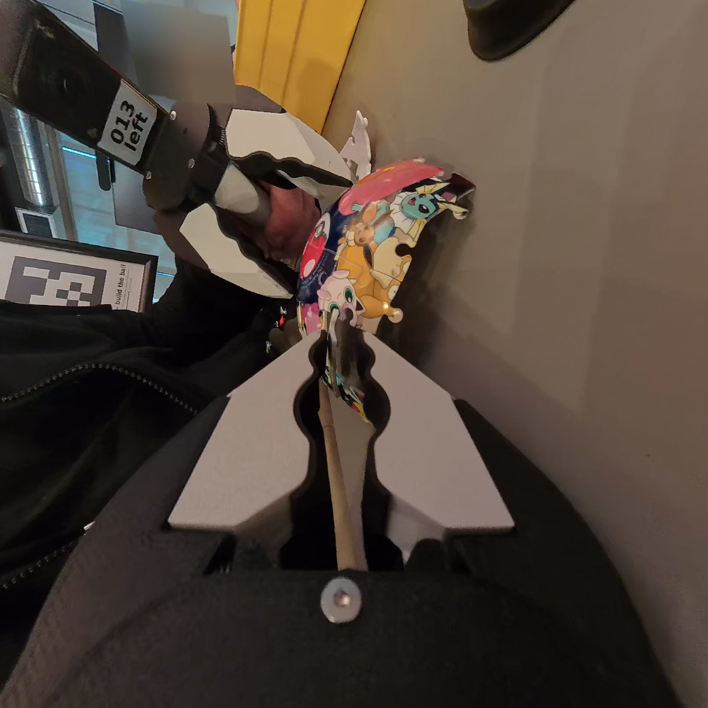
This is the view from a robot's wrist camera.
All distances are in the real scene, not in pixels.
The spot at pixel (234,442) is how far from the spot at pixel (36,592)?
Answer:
roughly 0.196 meters
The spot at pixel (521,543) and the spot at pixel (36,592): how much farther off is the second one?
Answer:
roughly 0.107 meters
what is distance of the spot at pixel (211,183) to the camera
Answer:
roughly 0.219 meters
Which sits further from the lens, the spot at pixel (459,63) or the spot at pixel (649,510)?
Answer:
the spot at pixel (459,63)
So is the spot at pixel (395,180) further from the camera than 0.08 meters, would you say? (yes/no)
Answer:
yes
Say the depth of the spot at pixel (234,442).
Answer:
roughly 0.079 meters
